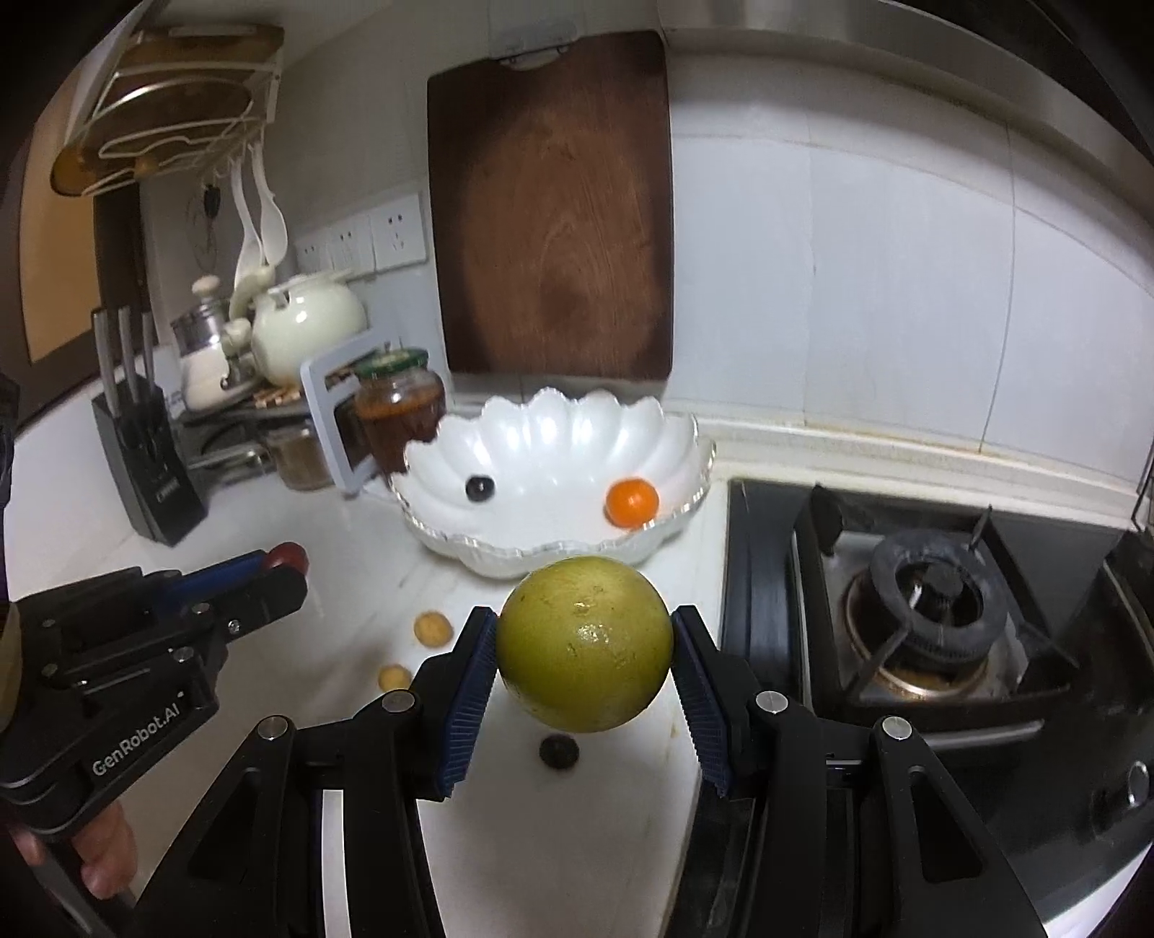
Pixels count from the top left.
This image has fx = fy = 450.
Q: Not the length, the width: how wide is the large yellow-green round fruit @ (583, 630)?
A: approximately 0.044 metres
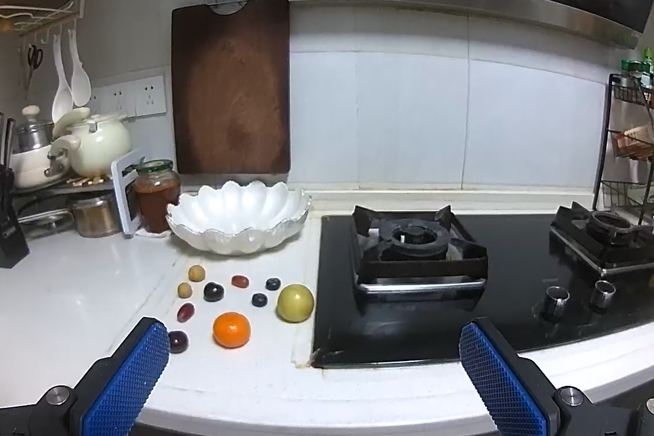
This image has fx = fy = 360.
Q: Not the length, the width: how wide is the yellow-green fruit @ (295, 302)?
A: approximately 0.047 metres
